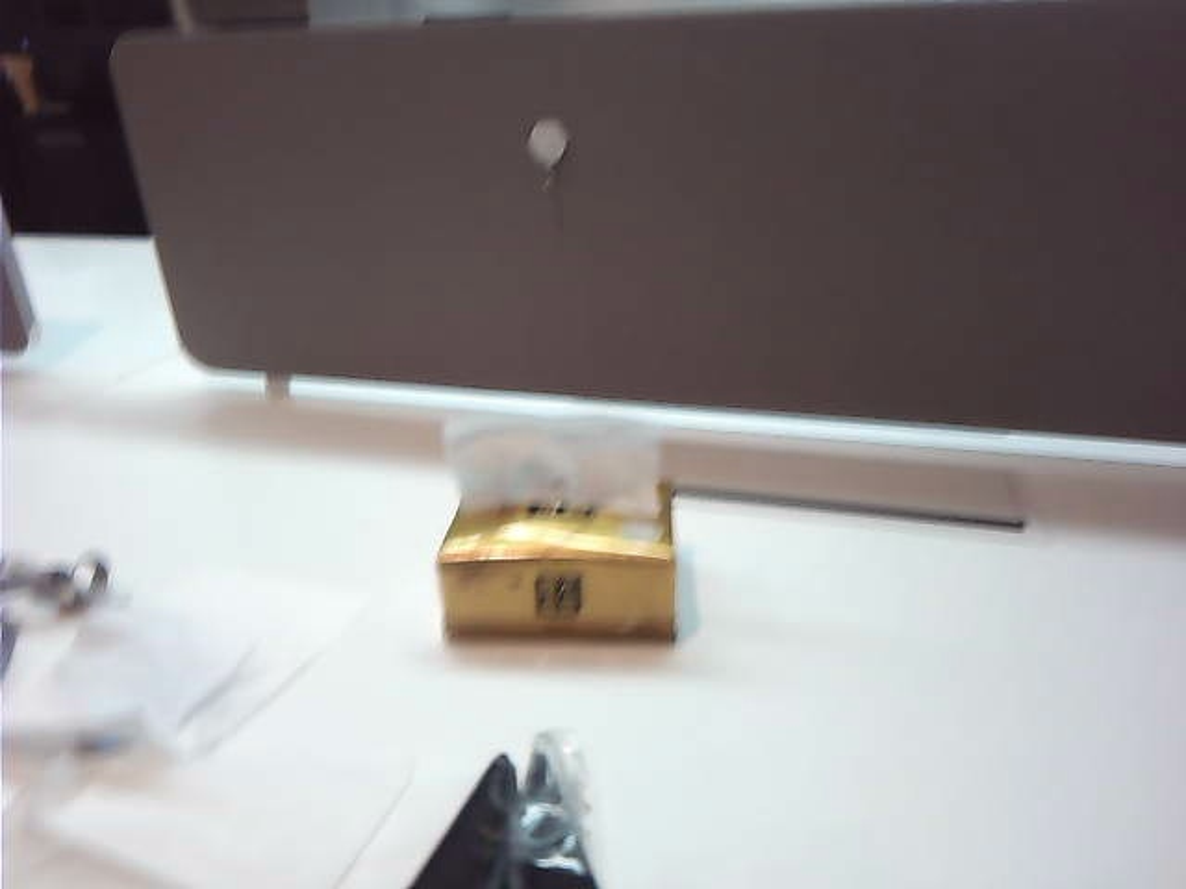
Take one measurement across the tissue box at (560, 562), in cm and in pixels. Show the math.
Actual size ≈ 12.9 cm
Opposite edges: (438, 562), (673, 562)
Size in the image = 673 − 438 = 235 px
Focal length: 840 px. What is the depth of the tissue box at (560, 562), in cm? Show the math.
Distance from the camera = focal length × actual size / size in the image = 840 × 12.9 / 235 = 46.1 cm
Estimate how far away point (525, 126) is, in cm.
68.4
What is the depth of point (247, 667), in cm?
47.2
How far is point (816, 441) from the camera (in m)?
0.74
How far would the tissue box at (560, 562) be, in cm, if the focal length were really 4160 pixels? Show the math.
Distance from the camera = focal length × actual size / size in the image = 4160 × 12.9 / 235 = 228.4 cm
